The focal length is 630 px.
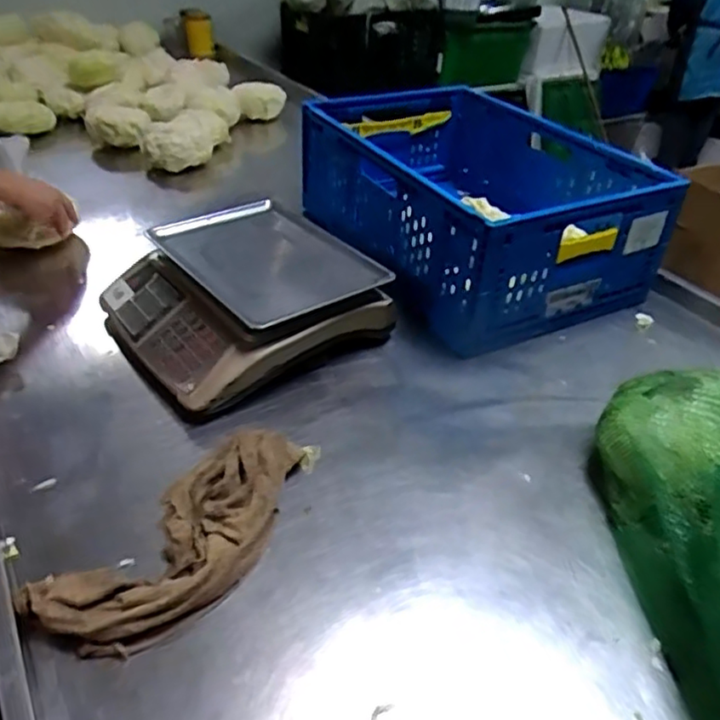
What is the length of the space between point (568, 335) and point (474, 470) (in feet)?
1.167

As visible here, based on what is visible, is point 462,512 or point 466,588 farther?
point 462,512

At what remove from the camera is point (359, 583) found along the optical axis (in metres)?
0.629

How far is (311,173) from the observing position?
52.05 inches

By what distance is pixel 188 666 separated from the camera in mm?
562

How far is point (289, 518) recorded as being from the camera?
0.683 m

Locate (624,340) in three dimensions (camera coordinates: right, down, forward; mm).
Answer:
(424, -32, 1011)

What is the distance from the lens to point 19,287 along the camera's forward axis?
44.49 inches

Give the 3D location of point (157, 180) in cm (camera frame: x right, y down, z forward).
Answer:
(-46.1, -40.9, 143.1)

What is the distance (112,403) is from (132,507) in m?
0.181

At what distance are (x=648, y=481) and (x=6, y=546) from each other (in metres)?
0.660

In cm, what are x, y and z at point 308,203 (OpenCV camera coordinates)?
(-11.0, -33.3, 134.3)

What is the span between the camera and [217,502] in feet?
2.197

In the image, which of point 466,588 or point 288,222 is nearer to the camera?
point 466,588

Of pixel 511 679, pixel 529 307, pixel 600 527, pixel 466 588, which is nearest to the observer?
pixel 511 679

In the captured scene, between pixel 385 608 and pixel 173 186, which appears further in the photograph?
pixel 173 186

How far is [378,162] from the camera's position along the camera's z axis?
1037 mm

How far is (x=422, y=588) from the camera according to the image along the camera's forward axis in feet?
2.063

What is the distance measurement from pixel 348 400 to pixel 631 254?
0.513 meters

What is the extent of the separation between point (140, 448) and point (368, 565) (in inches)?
11.97

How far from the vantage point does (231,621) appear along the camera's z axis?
0.594 metres

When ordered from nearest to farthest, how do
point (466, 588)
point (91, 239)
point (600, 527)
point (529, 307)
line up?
point (466, 588) → point (600, 527) → point (529, 307) → point (91, 239)

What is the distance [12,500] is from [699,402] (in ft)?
2.498
